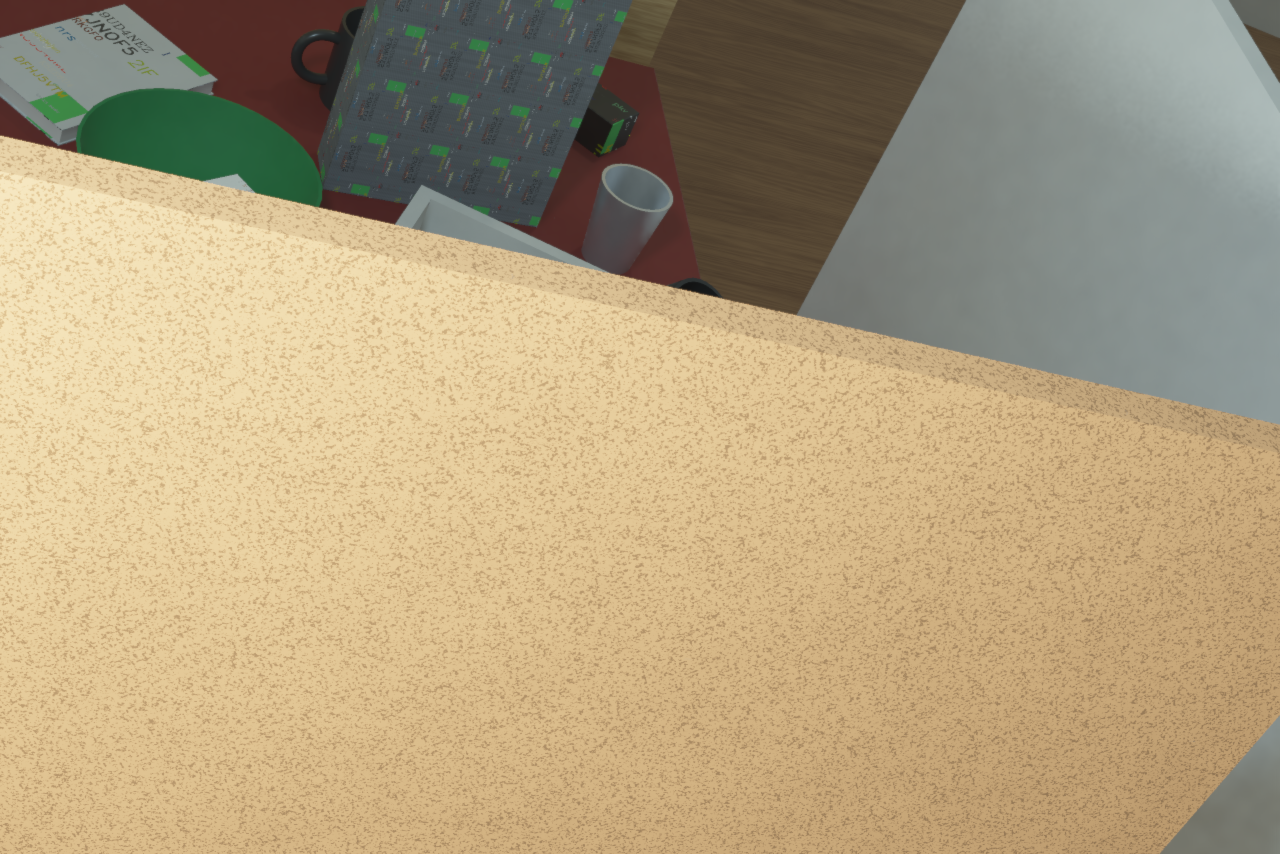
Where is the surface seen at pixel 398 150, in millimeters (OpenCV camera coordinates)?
(-201, -231, 1719)

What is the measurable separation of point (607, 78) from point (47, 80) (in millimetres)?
581

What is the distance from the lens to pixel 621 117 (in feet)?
6.290

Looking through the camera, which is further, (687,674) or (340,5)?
(340,5)

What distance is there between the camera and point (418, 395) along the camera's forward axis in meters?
0.789

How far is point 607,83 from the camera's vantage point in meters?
2.032

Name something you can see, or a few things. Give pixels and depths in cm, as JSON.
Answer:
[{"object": "book", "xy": [89, 68], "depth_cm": 171.0}]

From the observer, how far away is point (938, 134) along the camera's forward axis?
2.093m

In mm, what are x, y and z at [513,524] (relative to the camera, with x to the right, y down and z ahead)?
(-52, 40, 843)

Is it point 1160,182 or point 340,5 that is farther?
point 340,5

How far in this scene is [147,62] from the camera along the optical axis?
1.746m

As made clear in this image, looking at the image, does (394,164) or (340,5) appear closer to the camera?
(394,164)

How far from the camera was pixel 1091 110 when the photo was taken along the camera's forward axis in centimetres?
181.3

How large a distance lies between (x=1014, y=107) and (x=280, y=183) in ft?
2.338

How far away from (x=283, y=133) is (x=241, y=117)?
0.038 metres

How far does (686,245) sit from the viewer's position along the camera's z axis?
6.143 ft

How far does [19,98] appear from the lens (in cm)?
165.5

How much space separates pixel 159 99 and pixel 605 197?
37.5 centimetres
